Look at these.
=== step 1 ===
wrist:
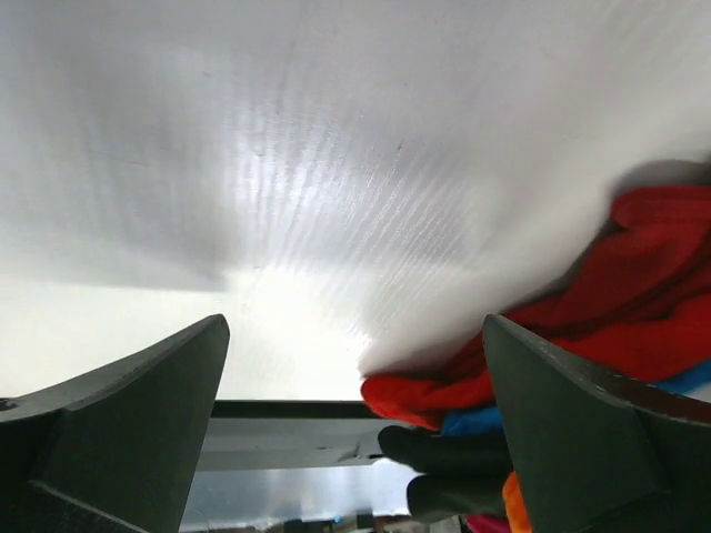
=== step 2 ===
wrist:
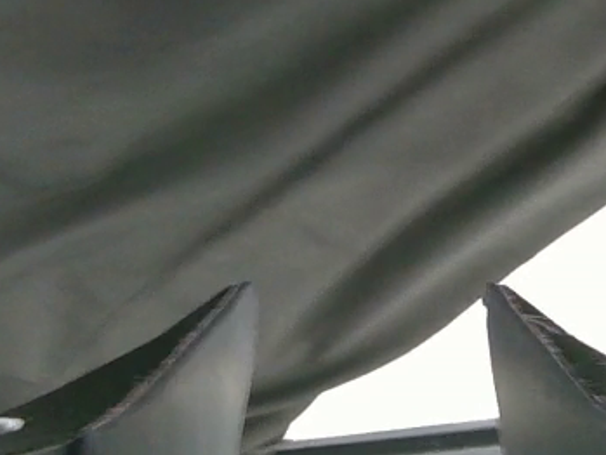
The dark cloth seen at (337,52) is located 6.3 cm from the end effector's fingertips.
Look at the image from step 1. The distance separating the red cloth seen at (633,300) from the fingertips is 10.6 cm.
